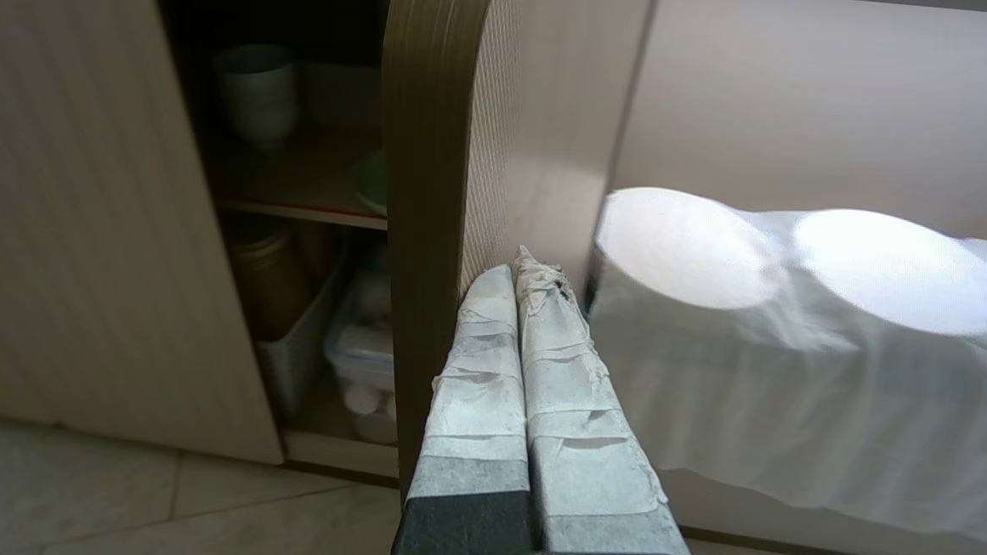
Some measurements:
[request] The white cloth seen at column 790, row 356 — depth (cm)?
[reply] 64
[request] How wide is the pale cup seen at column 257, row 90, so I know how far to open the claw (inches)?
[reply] 4
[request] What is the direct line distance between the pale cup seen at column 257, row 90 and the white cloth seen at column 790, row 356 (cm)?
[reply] 76
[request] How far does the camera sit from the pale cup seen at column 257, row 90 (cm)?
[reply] 74
